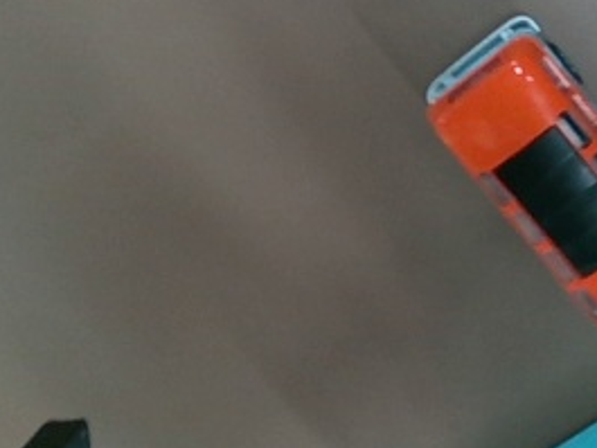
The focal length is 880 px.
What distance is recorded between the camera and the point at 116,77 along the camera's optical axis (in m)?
0.346

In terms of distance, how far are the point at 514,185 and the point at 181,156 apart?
13.2 cm

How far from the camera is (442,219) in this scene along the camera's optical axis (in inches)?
13.23

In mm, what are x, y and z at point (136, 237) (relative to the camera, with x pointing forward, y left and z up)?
(368, 65, -5)

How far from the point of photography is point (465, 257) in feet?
1.109

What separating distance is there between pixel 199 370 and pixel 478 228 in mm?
133

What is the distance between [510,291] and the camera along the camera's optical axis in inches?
13.30

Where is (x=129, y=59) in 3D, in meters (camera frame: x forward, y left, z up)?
(0.342, 0.064, 0.064)

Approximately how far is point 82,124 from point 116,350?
0.321 feet

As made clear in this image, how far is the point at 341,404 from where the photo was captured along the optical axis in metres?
0.370

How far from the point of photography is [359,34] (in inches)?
12.43

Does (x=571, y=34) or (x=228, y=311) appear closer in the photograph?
(x=571, y=34)

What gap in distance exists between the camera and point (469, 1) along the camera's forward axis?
0.303 m

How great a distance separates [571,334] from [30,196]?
22.6 cm

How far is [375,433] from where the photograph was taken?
37.0 centimetres

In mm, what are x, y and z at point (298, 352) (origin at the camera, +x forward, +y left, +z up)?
(367, -1, -52)

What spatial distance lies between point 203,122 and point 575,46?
144mm

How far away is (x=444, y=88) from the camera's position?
310mm

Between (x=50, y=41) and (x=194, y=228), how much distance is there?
0.302ft
